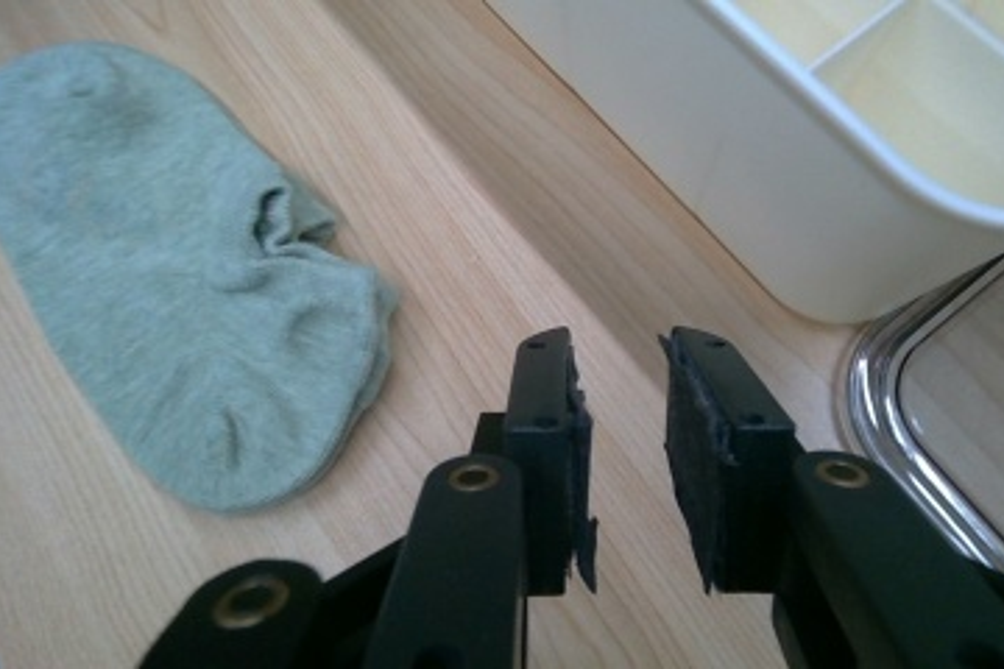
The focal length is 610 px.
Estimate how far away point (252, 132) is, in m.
0.194
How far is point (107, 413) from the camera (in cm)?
16.5
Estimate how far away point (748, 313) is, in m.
0.176
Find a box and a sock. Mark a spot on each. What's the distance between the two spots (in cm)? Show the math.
Box: at (759, 154), depth ≈ 13.0 cm
Sock: at (174, 266), depth ≈ 17.4 cm
Difference in the image plane ≈ 15.6 cm
Depth difference = 17.4 - 13.0 = 4.4 cm
Total distance = √(difference in the image plane² + depth difference²) = √(15.6² + 4.4²) = 16.2 cm
